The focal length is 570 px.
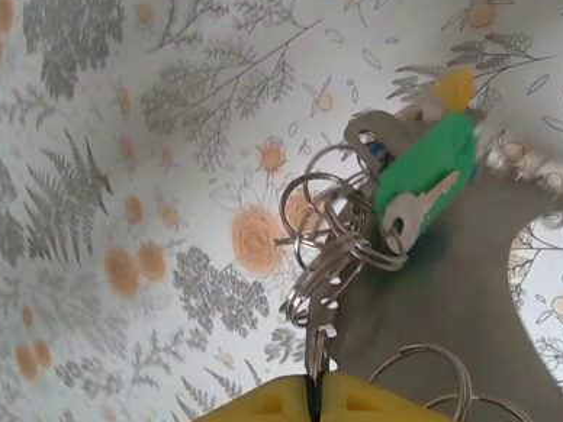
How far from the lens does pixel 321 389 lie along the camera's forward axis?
0.08 metres

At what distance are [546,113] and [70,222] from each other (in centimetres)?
37.7

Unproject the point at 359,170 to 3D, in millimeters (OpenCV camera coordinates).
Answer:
(40, -21, 288)

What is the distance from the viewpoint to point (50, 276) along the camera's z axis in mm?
513

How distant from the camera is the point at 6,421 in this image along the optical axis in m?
0.64

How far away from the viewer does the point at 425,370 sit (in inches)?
10.92

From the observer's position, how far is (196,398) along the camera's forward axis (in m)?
0.41

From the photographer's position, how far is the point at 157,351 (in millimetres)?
434

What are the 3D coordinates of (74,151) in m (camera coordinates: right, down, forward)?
(-0.162, -0.047, 0.448)

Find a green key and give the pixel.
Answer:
(425, 179)

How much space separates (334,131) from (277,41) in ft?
0.19

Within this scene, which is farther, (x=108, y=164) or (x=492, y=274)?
(x=108, y=164)

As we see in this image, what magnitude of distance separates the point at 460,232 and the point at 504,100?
0.208ft

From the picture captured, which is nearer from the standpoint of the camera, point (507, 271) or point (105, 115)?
point (507, 271)

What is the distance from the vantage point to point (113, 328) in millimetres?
464

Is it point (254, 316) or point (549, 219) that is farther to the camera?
point (254, 316)

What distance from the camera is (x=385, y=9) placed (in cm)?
26.2
